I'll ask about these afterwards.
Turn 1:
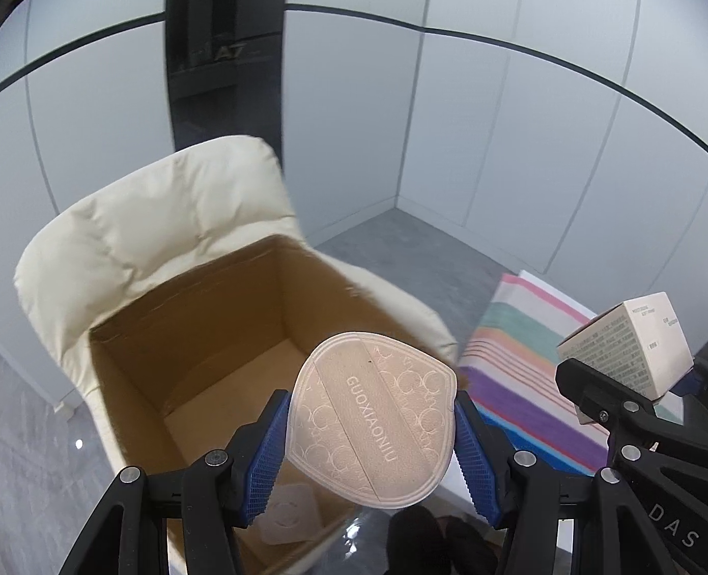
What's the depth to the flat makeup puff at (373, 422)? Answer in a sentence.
Looking through the camera, the flat makeup puff at (373, 422) is about 101 millimeters away.
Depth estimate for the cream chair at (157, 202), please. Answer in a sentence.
In this image, the depth of the cream chair at (157, 202) is roughly 428 millimeters.
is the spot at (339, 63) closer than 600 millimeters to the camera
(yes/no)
No
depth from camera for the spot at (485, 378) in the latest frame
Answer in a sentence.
The distance between the lens and the spot at (485, 378) in the latest frame is 455 millimeters.
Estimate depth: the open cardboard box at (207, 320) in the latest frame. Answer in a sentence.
The camera sees the open cardboard box at (207, 320) in the latest frame at a depth of 394 millimeters.
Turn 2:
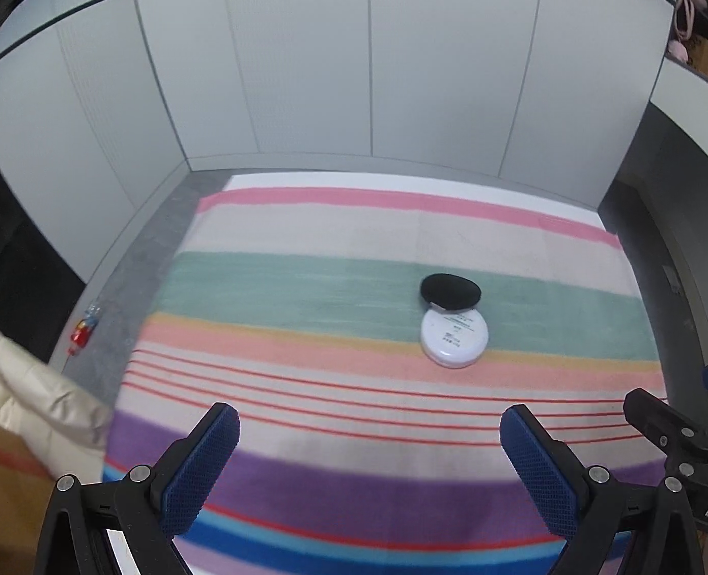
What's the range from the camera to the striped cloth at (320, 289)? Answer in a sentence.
The estimated depth of the striped cloth at (320, 289) from the camera is 291 millimeters.
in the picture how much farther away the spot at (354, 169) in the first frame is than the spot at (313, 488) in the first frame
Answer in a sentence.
The extra depth of the spot at (354, 169) in the first frame over the spot at (313, 488) in the first frame is 1002 millimeters.
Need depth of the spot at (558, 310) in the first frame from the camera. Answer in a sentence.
The camera is separated from the spot at (558, 310) in the first frame by 586 millimeters.
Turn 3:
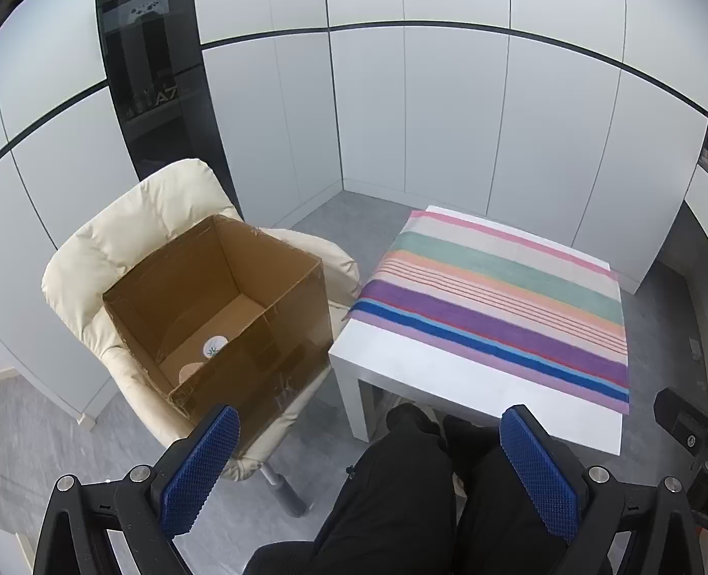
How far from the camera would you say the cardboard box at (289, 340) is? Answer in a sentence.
Measured from the camera, the cardboard box at (289, 340) is 435 millimeters away.
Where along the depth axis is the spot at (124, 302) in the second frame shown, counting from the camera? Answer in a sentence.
The spot at (124, 302) in the second frame shown is at a depth of 893 millimeters.
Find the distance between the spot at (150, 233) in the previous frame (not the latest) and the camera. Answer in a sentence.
The spot at (150, 233) in the previous frame (not the latest) has a depth from the camera of 1083 millimeters.
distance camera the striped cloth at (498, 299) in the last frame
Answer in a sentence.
Measured from the camera, the striped cloth at (498, 299) in the last frame is 586 millimeters away.
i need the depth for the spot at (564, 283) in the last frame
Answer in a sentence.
The distance between the camera and the spot at (564, 283) in the last frame comes out to 607 millimeters.
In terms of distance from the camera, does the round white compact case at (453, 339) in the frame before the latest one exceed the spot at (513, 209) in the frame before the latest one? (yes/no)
No
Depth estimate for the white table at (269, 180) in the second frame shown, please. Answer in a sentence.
Relative to the camera, the white table at (269, 180) in the second frame shown sits at a depth of 405 millimeters.
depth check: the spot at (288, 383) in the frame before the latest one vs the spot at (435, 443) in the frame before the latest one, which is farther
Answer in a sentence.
For the spot at (288, 383) in the frame before the latest one versus the spot at (435, 443) in the frame before the latest one, the deeper object is the spot at (288, 383) in the frame before the latest one.
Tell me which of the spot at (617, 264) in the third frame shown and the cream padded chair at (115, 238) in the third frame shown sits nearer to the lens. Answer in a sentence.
In the depth comparison of the spot at (617, 264) in the third frame shown and the cream padded chair at (115, 238) in the third frame shown, the closer one is the cream padded chair at (115, 238) in the third frame shown.
